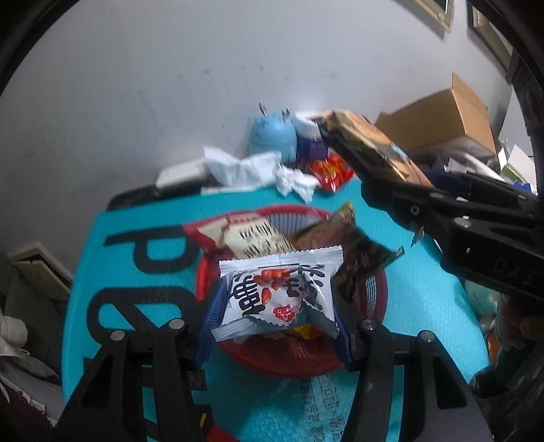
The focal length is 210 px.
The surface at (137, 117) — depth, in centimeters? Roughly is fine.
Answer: Approx. 28 cm.
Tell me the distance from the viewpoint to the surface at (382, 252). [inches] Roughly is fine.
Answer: Approx. 6 in.
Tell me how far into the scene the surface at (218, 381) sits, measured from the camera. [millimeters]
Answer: Approx. 161 mm.
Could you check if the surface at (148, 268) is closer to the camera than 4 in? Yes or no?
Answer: No.
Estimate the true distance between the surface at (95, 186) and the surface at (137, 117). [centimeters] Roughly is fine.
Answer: Approx. 20 cm.
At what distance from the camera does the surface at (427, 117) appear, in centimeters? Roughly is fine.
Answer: Approx. 25 cm.
